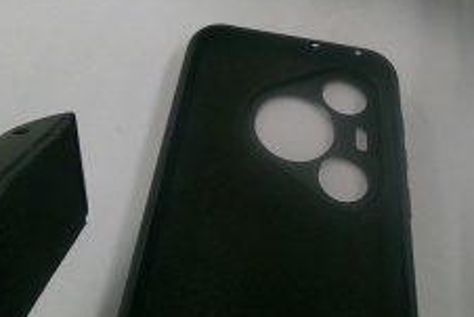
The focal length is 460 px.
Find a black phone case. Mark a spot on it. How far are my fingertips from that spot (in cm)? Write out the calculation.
Where the fingertips would meet: at (296, 132), depth ≈ 11.2 cm
Black phone case: at (269, 284), depth ≈ 13.0 cm
Forward = object depth - fingertip depth = 13.0 - 11.2 = 1.8 cm
Right of the fingertips ≈ -0.6 cm
Down from the fingertips ≈ 4.4 cm
Total distance = √(forward² + right² + down²) = √(1.8² + (-0.6)² + 4.4²) = 4.8 cm
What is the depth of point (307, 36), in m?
0.19
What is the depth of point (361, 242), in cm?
14.1
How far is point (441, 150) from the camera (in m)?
0.17
